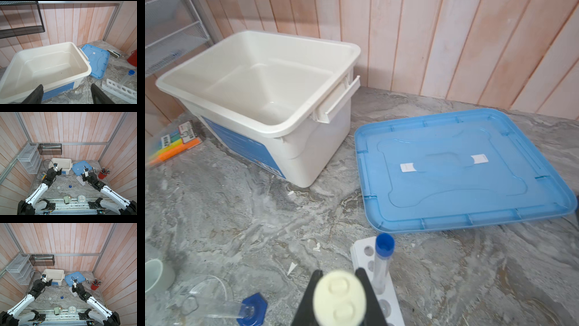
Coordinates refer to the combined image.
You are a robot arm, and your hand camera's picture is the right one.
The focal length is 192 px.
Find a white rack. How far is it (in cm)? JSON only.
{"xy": [357, 253], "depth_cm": 26.3}
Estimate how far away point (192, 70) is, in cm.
39.2
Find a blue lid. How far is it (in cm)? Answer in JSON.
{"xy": [463, 173], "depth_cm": 36.2}
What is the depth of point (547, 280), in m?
0.26
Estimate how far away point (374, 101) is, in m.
0.53
